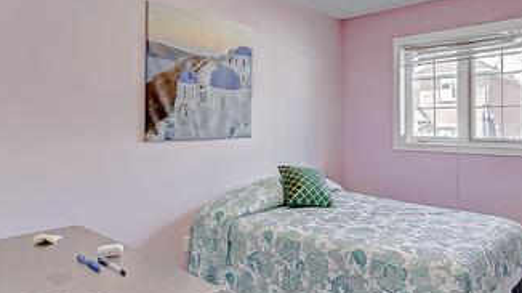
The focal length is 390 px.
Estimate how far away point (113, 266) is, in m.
1.324
